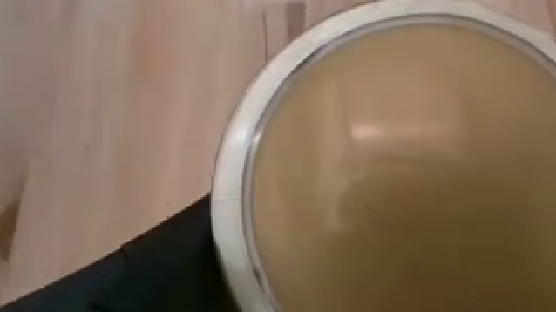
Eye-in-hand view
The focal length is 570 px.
1. When you look at this picture and think about how far things are from the camera, which would you say is nearer, the surface at column 147, row 182 or the surface at column 307, row 272?
It's the surface at column 307, row 272.
2. Quick one: depth of the surface at column 316, row 88? [m]
Roughly 0.084 metres.
3. Is the surface at column 462, row 47 further away from the camera than the surface at column 119, row 161?
no
4. Range to the surface at column 464, row 248? [m]
The camera is 0.076 metres from the surface at column 464, row 248.
5. Along the viewing direction, how far away is the surface at column 466, row 98? [m]
I'd estimate 0.080 metres.
